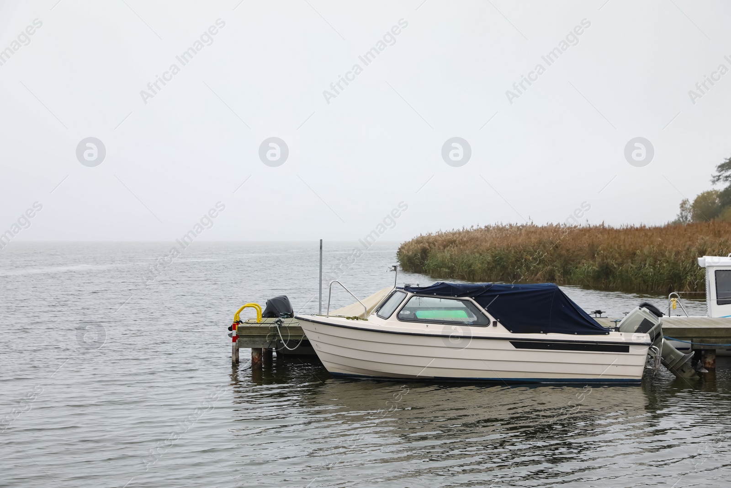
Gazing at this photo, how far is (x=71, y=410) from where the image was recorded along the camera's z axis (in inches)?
401

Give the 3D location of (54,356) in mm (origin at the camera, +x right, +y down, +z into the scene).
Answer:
(-8072, 2926, 14984)

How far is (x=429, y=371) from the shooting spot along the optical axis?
1112 centimetres

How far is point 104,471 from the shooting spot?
24.2ft

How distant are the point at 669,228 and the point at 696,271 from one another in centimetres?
757

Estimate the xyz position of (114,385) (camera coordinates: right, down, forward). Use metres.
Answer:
(-5.21, 2.93, 11.99)

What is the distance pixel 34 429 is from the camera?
916cm

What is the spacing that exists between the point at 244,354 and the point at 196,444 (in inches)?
271

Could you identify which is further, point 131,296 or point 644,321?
point 131,296

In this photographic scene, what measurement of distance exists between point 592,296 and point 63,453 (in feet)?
71.4

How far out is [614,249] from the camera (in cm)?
2666

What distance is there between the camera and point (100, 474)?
7266mm

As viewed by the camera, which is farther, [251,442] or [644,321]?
[644,321]

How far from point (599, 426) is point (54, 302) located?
28.1 m

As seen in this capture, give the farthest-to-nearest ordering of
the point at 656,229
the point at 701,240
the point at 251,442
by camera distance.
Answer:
1. the point at 656,229
2. the point at 701,240
3. the point at 251,442

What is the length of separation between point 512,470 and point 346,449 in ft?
7.48

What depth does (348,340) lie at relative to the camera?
1120cm

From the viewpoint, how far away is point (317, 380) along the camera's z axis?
1210cm

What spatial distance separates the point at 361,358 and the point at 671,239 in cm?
1999

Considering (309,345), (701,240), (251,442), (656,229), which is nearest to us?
(251,442)

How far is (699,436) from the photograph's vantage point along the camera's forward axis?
864 centimetres

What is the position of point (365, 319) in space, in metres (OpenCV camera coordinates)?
(0.00, 1.53, 11.63)

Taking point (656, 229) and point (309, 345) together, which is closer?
point (309, 345)
